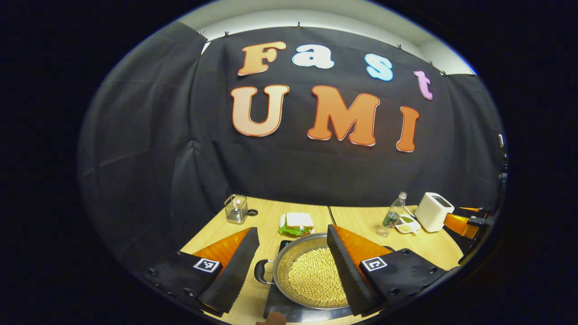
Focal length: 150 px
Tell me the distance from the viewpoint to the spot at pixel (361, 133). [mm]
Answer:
665 mm
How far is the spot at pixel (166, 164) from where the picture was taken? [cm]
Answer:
53.1 cm
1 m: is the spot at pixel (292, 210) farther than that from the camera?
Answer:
no
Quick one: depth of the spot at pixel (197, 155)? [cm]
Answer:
75.0 cm
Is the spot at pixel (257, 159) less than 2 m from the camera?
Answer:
yes
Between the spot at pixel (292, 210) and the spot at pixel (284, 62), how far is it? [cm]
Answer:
89.1 cm
